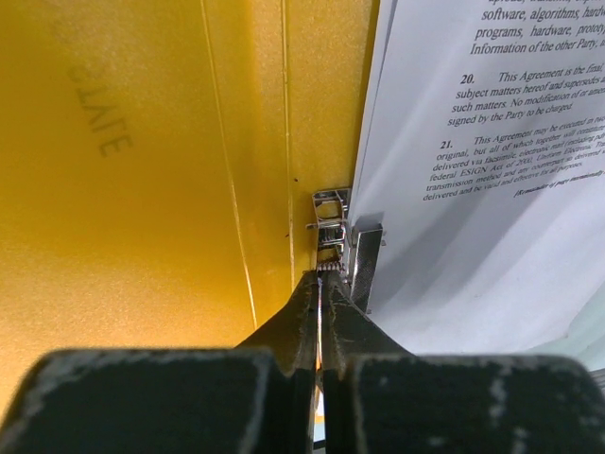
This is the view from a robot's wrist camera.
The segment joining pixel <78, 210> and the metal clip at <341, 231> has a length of 7.9 cm.
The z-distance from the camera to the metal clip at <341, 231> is 14.1 cm.
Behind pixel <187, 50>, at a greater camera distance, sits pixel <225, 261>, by 4.9 cm.
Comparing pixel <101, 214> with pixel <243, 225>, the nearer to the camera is pixel <101, 214>.
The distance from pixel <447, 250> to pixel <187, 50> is 13.7 cm.
